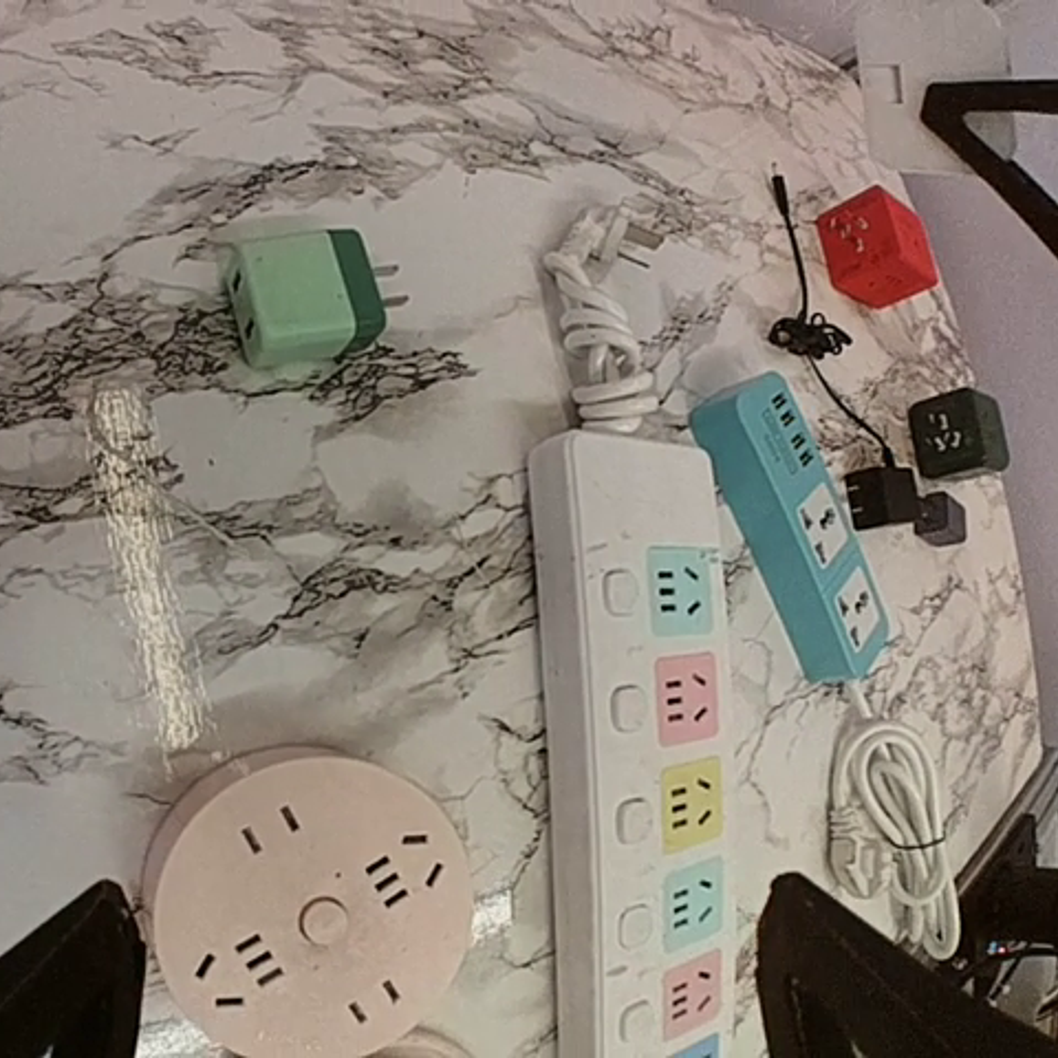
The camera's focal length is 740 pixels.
Comparing the real sizes of the socket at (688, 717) and the green adapter, the larger is the green adapter.
The side of the image the socket must move toward to reach the green adapter is the left.
The way the green adapter must go, vertically in the frame, to land at the socket is down.
